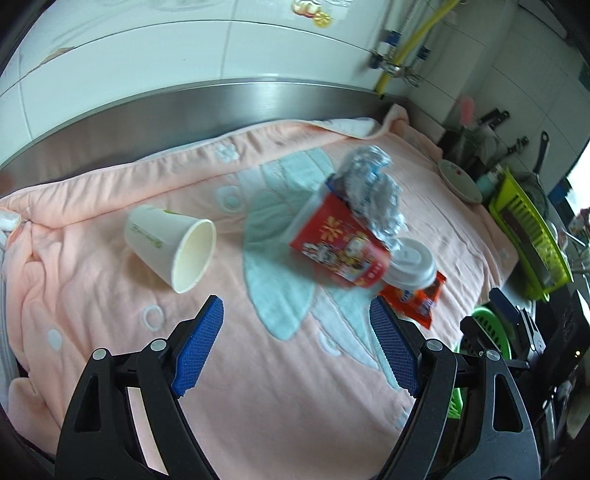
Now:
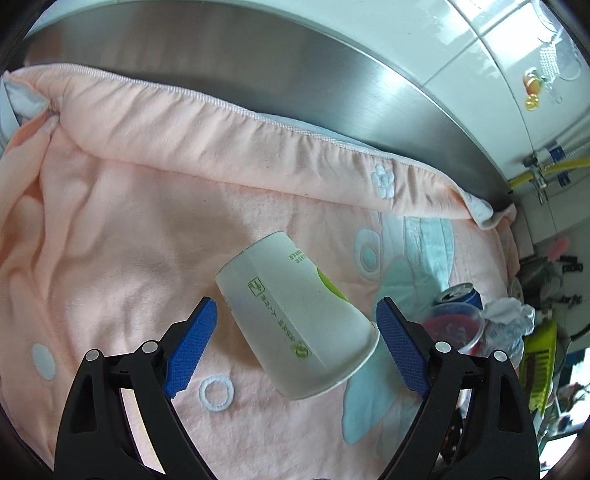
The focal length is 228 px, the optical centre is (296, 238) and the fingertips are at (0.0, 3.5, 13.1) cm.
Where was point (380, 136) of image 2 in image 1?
[221, 126]
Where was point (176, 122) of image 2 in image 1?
[91, 190]
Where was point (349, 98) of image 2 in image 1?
[185, 119]
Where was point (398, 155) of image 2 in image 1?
[237, 130]
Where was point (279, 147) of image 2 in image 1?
[146, 172]
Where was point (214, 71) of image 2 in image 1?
[102, 152]
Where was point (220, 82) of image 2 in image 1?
[108, 156]
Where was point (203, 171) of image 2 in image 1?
[113, 206]
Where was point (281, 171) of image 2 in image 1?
[150, 183]
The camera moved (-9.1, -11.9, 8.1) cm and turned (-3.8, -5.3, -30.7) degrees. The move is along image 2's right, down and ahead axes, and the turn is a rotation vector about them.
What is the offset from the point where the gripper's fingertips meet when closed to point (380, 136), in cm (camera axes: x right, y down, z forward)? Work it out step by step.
Match in image 1: (221, 126)
Lens distortion: too large to triangulate
Depth by eye: about 24.1 cm
Right of the camera: about 10.1 cm
Down from the camera: about -12.3 cm
From the fingertips = (right, down, depth) - fingertips = (10.1, -12.3, 24.1) - (0.0, 3.5, 13.1) = (10.1, -15.8, 11.0) cm
Between the fingers? no
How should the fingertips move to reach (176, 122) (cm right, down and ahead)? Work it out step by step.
Match in image 1: (91, 190)
Lens distortion: too large to triangulate
Depth by eye: about 13.8 cm
Right of the camera: about -9.1 cm
Down from the camera: about -8.7 cm
From the fingertips = (right, down, depth) - fingertips = (-9.1, -8.7, 13.8) - (0.0, 3.5, 13.1) = (-9.1, -12.2, 0.7) cm
Between the fingers? no
